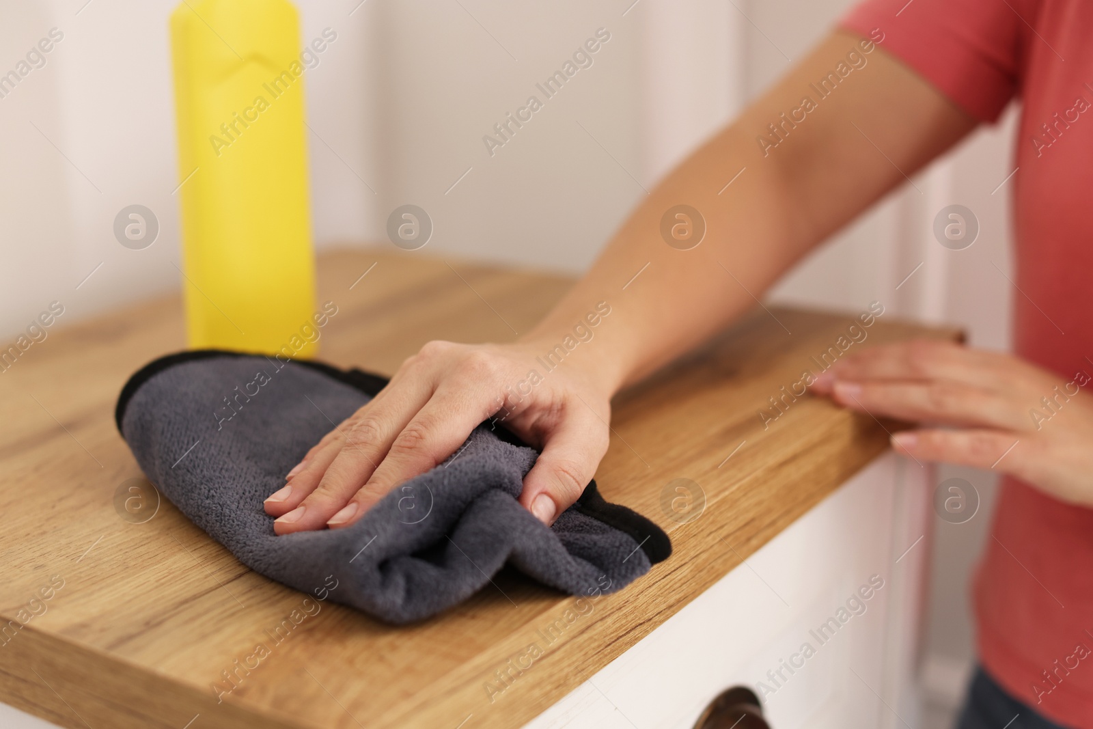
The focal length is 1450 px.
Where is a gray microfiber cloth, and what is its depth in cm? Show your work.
Pixel: (404, 533)
Opposite edges: (115, 415), (644, 573)
Apparent size = sqrt((644 - 115)**2 + (573 - 415)**2) = 552 px
Physical size ~ 27.0 cm
Distance from the camera = focal length * physical size / apparent size = 1450 * 27.0 / 552 = 70.9 cm
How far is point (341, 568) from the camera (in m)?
0.648
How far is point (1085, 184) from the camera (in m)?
0.907
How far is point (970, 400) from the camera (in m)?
0.888
